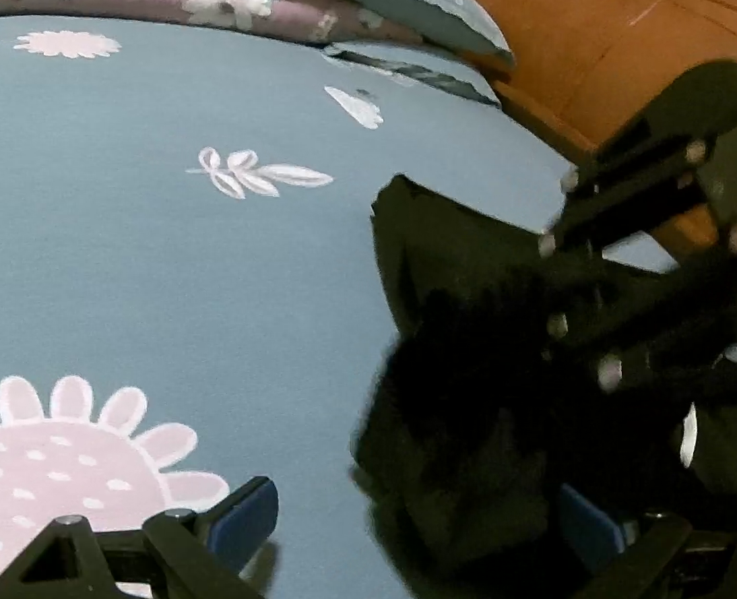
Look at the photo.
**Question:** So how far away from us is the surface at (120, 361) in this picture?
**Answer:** I'd estimate 20.1 centimetres.

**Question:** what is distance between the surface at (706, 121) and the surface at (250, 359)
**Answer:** Best guess: 21.0 centimetres.

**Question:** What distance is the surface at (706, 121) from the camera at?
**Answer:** I'd say 12.4 centimetres.

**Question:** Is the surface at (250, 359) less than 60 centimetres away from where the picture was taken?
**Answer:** yes

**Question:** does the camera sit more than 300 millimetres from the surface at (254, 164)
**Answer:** yes

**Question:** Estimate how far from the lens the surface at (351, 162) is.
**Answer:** Approximately 46.2 centimetres.

